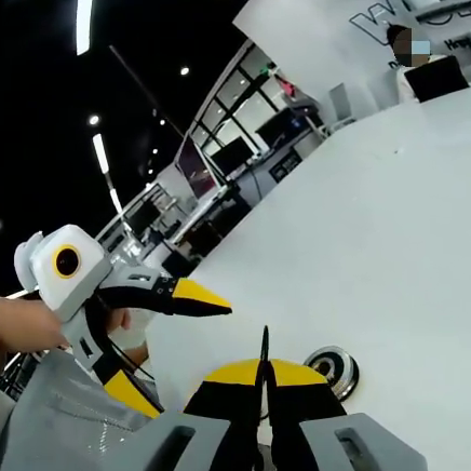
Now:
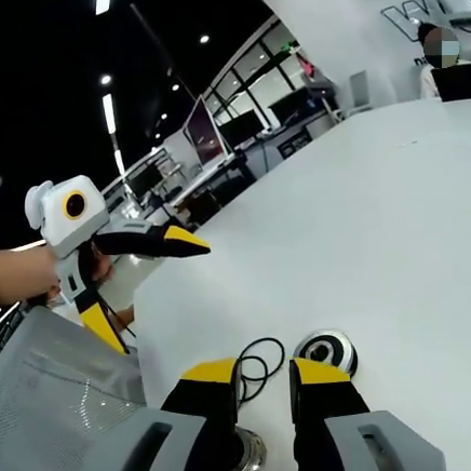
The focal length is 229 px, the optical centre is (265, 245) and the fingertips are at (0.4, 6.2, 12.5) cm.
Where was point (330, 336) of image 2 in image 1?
[330, 352]
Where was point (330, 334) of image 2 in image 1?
[330, 350]
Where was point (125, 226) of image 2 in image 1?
[130, 278]
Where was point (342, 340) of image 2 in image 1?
[342, 355]
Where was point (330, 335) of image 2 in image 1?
[330, 351]
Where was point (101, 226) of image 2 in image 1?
[102, 278]
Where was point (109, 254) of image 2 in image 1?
[119, 307]
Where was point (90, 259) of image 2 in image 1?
[100, 311]
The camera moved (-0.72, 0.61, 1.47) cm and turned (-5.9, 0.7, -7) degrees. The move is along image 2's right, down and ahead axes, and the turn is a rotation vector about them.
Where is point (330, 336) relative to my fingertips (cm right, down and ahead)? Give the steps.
Match in image 1: (330, 352)
Lens distortion: large, but it has little effect on this depth
Without the rotation = (330, 352) rotated by (5.9, -0.7, 7) degrees = (313, 331)
Parallax in x = 313 − 330 = -17 px
Pixels from centre = 313 − 265 = 48 px
Depth = (focal length × move right − pixels from centre × move ahead) ÷ parallax = (229 × (-0.72) − 48 × 1.47) ÷ (-17) = (-164.88 − 70.56) ÷ (-17) = -235.44 ÷ (-17) = 13.8 cm
Right of the camera ≈ 4.3 cm
Down from the camera ≈ 6.1 cm
From the fingertips = (right, down, depth) − fingertips = (4.3, 6.1, 13.8) − (0.4, 6.2, 12.5) = (3.9, -0.1, 1.3) cm
Is that point where the fingertips would close? maybe
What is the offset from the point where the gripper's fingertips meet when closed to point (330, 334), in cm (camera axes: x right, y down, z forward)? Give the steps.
Match in image 1: (330, 350)
Lens distortion: large, but it has little effect on this depth
Without the rotation = (330, 350) rotated by (5.9, -0.7, 7) degrees = (313, 329)
Parallax in x = 313 − 330 = -17 px
Pixels from centre = 313 − 265 = 48 px
Depth = (focal length × move right − pixels from centre × move ahead) ÷ parallax = (229 × (-0.72) − 48 × 1.47) ÷ (-17) = (-164.88 − 70.56) ÷ (-17) = -235.44 ÷ (-17) = 13.8 cm
Right of the camera ≈ 4.2 cm
Down from the camera ≈ 5.9 cm
From the fingertips = (right, down, depth) − fingertips = (4.2, 5.9, 13.8) − (0.4, 6.2, 12.5) = (3.8, -0.3, 1.3) cm
Is that point where the fingertips would close? maybe
